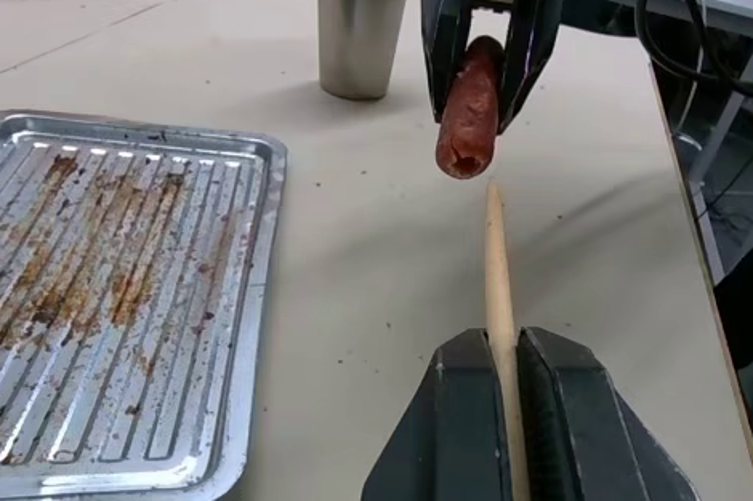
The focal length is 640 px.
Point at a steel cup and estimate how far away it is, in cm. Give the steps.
Pixel: (358, 18)
Opposite edges: (318, 20), (401, 20)
Size in pixels = 401 - 318 = 83 px
Real size ~ 5.3 cm
Depth = focal length * real size / size in pixels = 640 * 5.3 / 83 = 40.9 cm
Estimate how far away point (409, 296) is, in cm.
27.0
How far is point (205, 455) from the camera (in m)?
0.188
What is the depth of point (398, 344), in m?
0.246
